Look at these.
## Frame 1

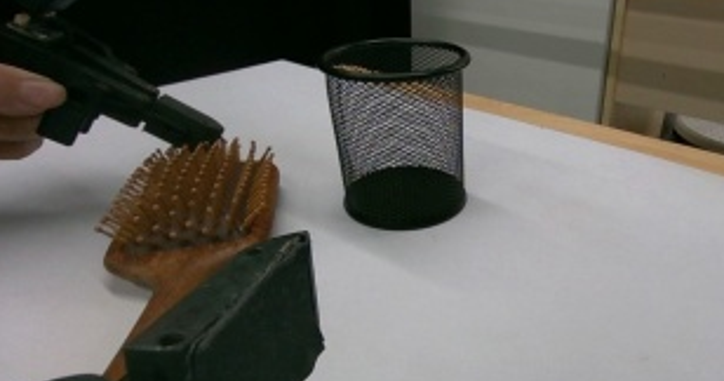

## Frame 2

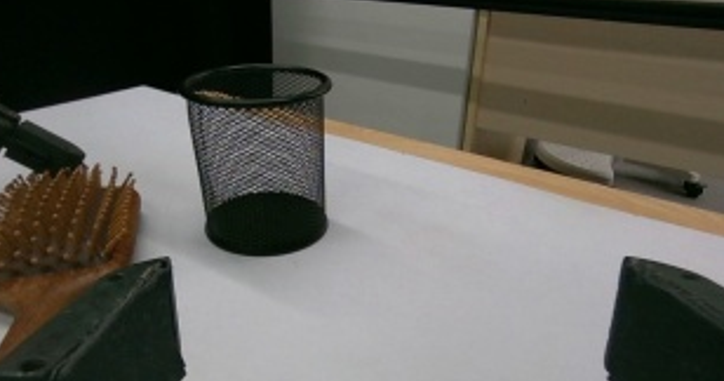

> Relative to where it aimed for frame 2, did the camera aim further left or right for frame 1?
left
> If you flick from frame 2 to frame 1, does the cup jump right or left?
right
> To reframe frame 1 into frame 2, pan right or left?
right
